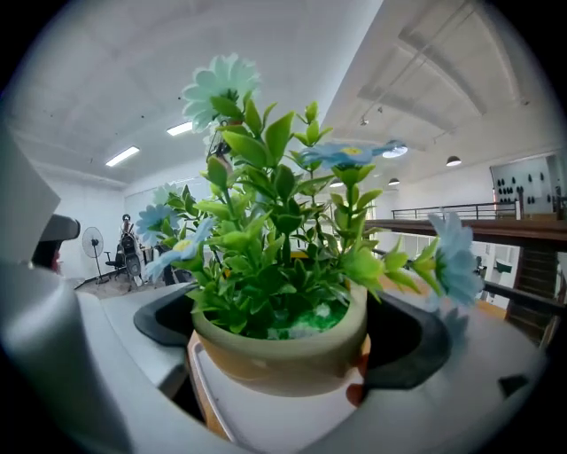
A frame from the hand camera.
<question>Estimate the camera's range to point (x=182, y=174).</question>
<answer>Roughly 2891 mm.</answer>
